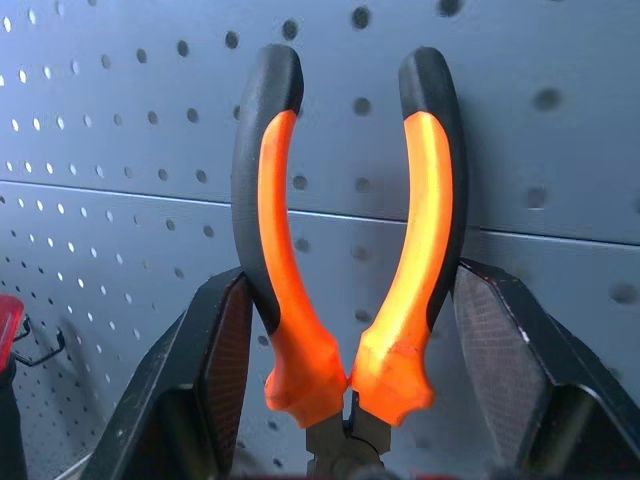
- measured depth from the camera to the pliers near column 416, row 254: 87 mm
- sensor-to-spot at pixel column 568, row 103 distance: 101 mm
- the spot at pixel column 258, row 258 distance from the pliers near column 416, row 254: 35 mm
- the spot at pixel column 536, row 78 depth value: 103 mm
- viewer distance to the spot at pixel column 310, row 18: 126 mm
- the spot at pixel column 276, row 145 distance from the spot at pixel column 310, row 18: 66 mm
